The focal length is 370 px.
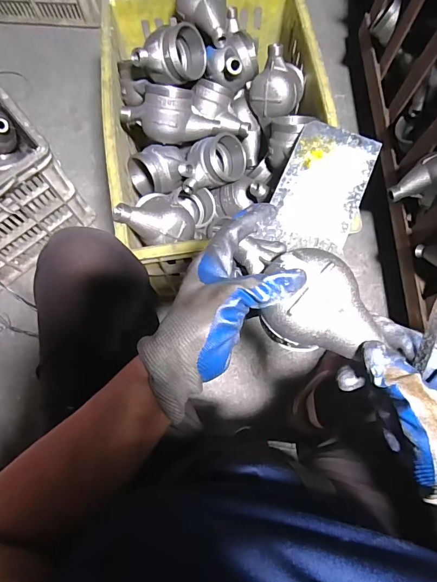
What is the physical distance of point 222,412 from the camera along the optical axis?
0.77 meters

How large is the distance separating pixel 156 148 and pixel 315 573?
595 mm

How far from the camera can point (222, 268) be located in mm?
297

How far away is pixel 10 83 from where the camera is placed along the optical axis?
940mm

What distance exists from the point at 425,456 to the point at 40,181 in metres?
0.71

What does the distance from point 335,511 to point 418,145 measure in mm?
638

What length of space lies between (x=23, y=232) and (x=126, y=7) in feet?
1.49

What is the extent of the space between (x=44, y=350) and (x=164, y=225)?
0.24 m

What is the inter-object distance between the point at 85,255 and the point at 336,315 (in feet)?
0.81

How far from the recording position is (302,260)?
0.29 meters

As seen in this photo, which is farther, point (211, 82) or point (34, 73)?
point (34, 73)

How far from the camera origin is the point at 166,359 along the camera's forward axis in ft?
0.86

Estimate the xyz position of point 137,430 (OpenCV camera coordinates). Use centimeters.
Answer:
(-5.8, 10.1, 26.8)

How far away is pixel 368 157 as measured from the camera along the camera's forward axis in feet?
1.83

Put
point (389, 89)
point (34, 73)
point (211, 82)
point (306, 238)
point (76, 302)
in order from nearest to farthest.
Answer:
point (76, 302), point (306, 238), point (211, 82), point (389, 89), point (34, 73)

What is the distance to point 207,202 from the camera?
0.67 m

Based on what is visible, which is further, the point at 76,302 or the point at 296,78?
the point at 296,78

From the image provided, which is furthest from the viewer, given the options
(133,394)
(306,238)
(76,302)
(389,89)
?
(389,89)

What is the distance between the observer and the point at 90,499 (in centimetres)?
24.6

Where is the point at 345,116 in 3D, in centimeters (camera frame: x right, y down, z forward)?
(32.5, -44.6, 94.7)

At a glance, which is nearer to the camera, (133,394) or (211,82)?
(133,394)

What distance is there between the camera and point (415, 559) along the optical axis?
0.22 meters

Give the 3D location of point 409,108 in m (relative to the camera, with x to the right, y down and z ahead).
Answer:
(0.357, -0.343, 0.694)
